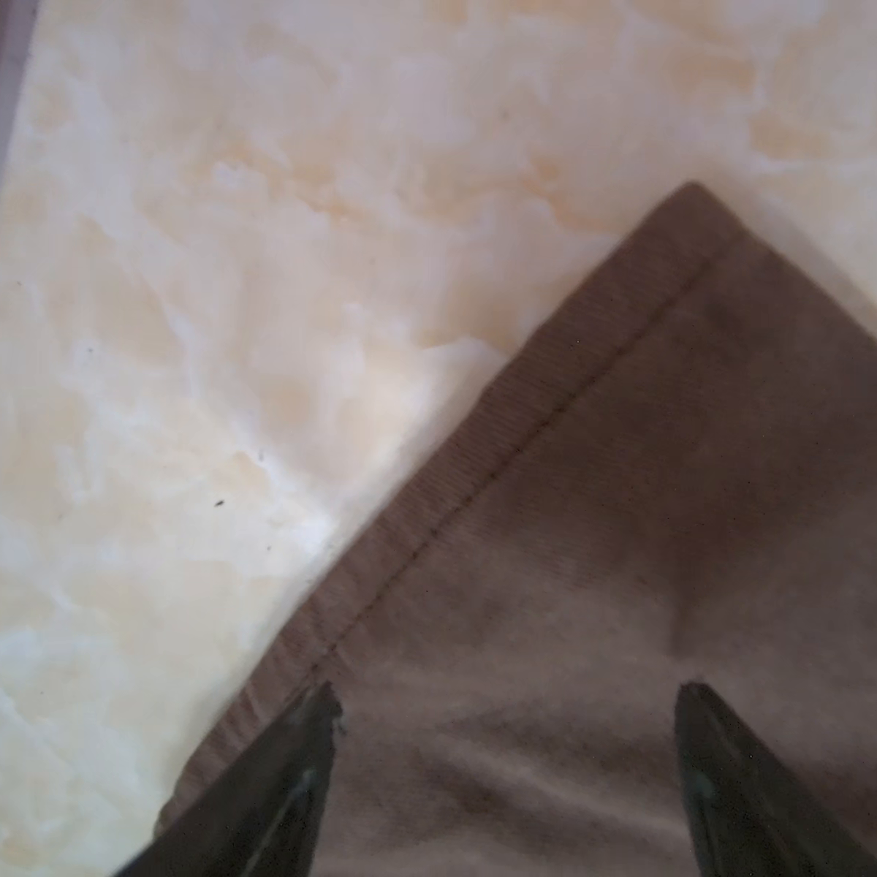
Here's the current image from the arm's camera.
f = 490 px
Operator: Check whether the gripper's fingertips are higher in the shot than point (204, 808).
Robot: Yes.
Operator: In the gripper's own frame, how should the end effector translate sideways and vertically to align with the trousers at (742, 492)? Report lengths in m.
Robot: 0.049 meters right, 0.033 meters up.
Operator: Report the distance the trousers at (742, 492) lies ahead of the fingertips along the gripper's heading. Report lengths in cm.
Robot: Approximately 2.1 centimeters.
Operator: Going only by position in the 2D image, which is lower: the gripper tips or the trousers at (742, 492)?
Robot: The gripper tips.
